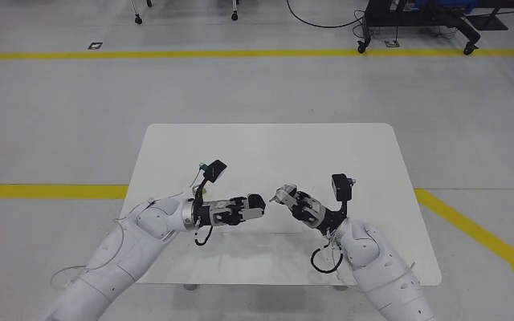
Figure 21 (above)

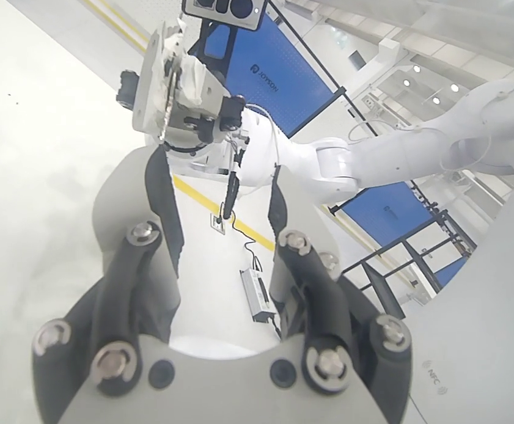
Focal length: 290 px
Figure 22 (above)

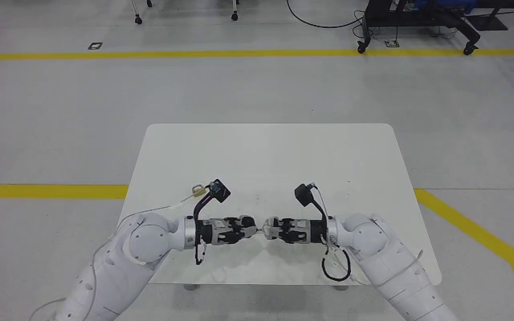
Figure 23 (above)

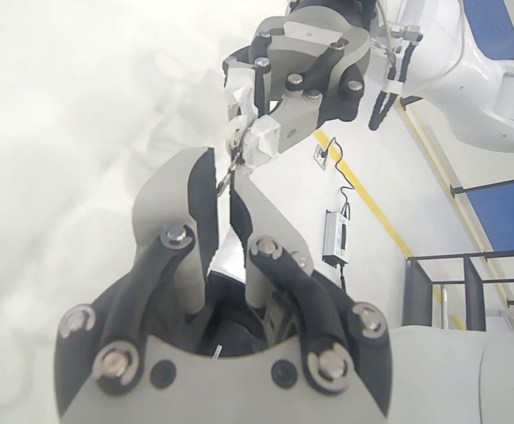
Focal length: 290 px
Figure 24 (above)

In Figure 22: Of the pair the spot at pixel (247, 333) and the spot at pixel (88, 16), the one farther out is the spot at pixel (88, 16).
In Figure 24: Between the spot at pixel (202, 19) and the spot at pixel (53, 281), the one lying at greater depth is the spot at pixel (202, 19).
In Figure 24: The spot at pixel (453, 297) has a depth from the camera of 313cm.
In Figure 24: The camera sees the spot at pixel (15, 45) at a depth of 19cm.
